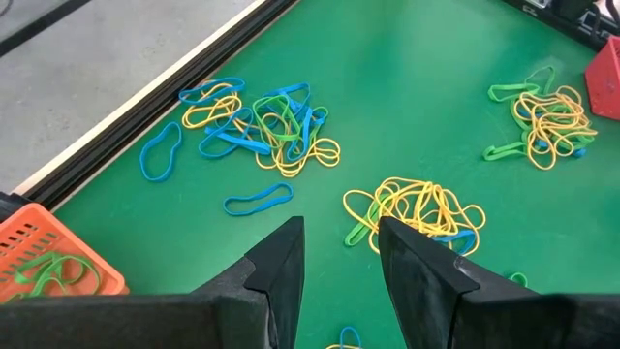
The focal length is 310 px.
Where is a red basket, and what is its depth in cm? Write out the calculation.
Position in the image: (604, 68)
Edges: (602, 48), (602, 115)
Size in the image = 115 - 48 = 67 px
Physical size ≈ 10.2 cm
Distance = focal length · physical size / size in the image = 310 · 10.2 / 67 = 47.2 cm
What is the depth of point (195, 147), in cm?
36.6
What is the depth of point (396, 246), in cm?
8.8
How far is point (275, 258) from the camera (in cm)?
7.4
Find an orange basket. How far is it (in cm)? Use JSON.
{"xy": [35, 234], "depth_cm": 27.7}
